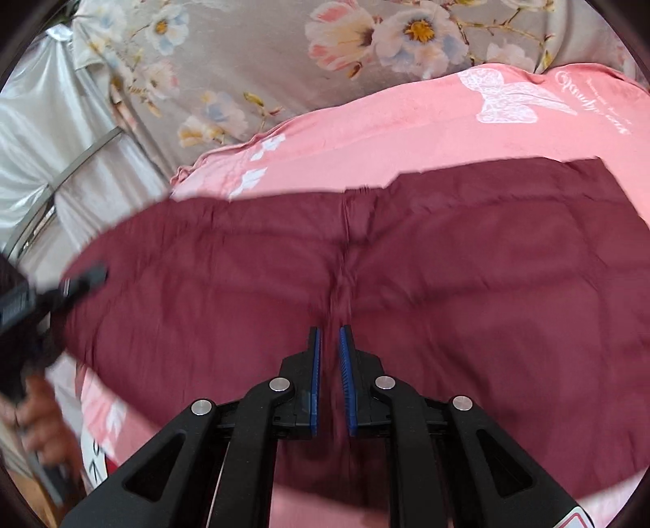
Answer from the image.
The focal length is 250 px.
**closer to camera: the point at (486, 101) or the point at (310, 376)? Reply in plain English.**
The nearer to the camera, of the point at (486, 101) and the point at (310, 376), is the point at (310, 376).

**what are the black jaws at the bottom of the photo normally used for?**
gripping and picking things up

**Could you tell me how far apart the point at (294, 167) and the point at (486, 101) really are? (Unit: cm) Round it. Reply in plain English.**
The point at (294, 167) and the point at (486, 101) are 42 cm apart.

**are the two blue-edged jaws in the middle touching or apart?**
slightly apart

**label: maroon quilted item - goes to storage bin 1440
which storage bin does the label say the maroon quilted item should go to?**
bin 1440

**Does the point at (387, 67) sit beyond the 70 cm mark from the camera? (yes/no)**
no

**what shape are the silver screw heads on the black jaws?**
round

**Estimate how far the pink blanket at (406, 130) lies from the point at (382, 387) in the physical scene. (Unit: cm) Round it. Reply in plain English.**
The vector from the point at (382, 387) to the pink blanket at (406, 130) has a length of 44 cm.

